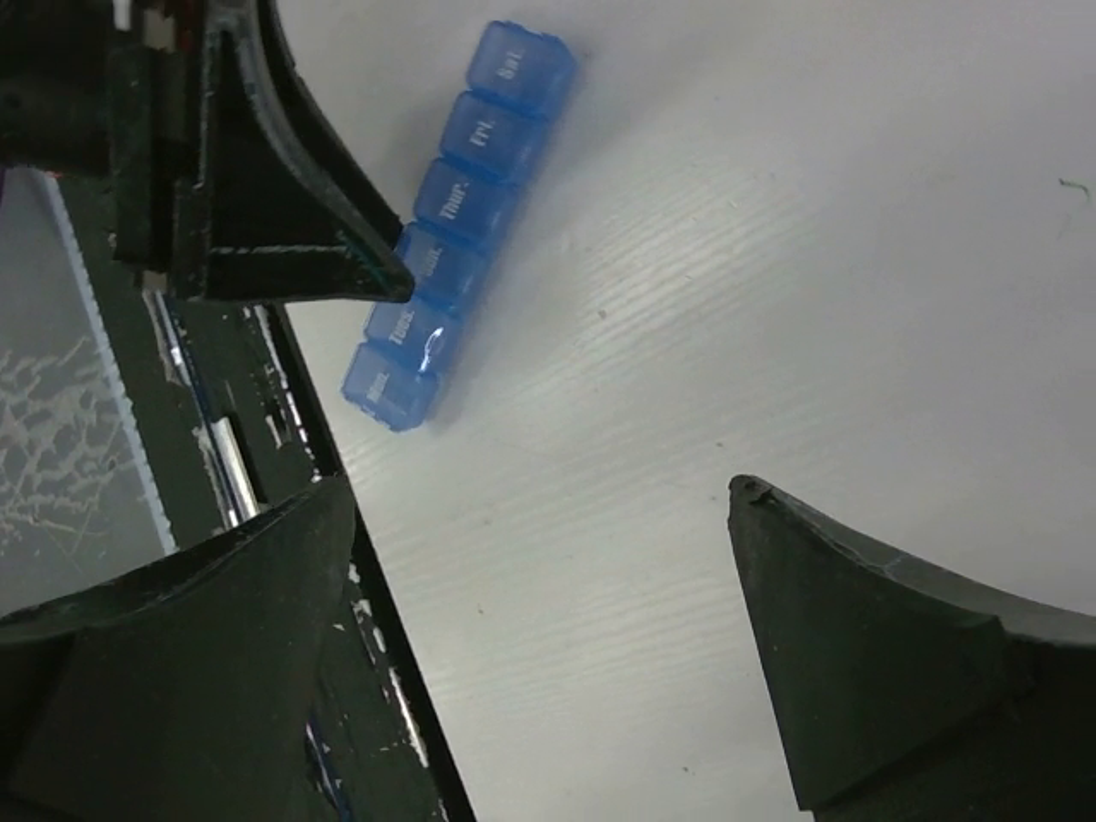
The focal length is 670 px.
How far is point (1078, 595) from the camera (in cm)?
20.7
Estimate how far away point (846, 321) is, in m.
0.233
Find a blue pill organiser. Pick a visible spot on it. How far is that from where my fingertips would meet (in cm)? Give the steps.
Where the fingertips would meet: at (539, 488), depth ≈ 14.9 cm
Blue pill organiser: at (523, 69), depth ≈ 26.4 cm
Ahead = object depth − fingertip depth = 26.4 − 14.9 = 11.5 cm
Right of the fingertips ≈ -0.8 cm
Down from the fingertips ≈ -15.3 cm
Straight-line distance = √(ahead² + right² + down²) = √(11.5² + (-0.8)² + (-15.3)²) = 19.2 cm
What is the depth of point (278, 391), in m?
0.343
